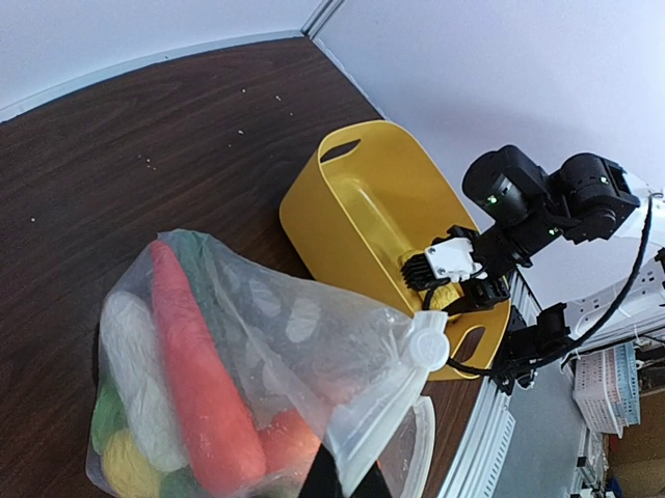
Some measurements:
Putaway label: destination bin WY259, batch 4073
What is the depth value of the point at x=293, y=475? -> 16.8 cm
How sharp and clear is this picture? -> The picture is a little soft and grainy, but the main objects are easy to make out.
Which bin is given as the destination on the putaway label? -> The destination is bin WY259.
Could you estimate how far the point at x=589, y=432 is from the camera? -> 76.9 cm
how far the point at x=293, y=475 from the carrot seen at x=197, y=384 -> 7.3 cm
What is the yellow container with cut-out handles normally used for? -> Holding and carrying things
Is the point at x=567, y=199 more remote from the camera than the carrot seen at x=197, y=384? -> yes
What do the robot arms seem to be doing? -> Handling a filled plastic bag and a yellow basket
